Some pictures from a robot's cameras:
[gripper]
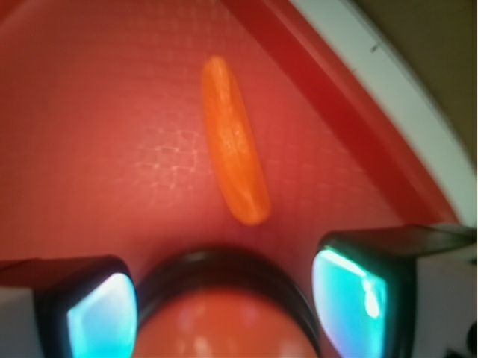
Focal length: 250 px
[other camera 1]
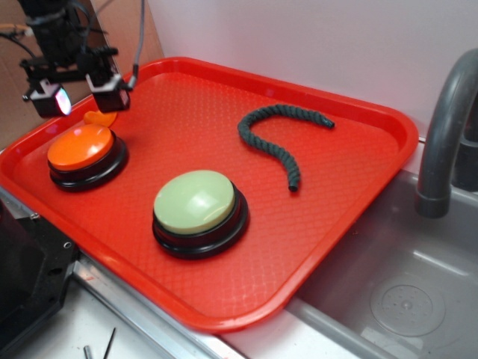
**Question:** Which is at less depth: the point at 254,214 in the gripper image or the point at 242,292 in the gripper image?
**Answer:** the point at 242,292 in the gripper image

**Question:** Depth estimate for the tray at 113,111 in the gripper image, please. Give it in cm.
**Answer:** approximately 12.3 centimetres

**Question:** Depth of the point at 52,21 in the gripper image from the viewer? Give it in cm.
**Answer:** approximately 12.2 centimetres

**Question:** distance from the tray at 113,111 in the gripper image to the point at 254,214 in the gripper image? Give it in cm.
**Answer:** approximately 8.8 centimetres

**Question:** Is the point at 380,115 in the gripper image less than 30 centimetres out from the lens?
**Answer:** yes

